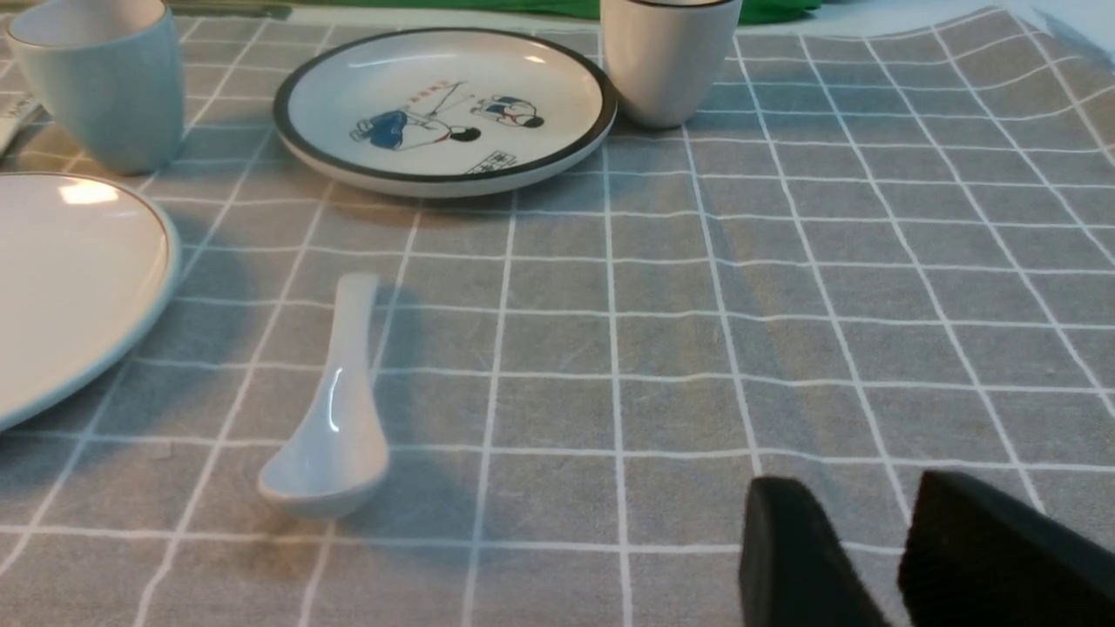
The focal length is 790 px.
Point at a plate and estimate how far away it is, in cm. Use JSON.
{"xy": [431, 111], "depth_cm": 47.2}
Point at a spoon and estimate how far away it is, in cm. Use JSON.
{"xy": [323, 473], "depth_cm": 26.2}
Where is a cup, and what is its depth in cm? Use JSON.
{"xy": [94, 46], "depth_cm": 35.7}
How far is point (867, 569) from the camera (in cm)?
26.0
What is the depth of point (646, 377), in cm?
32.5
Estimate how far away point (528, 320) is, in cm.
34.8
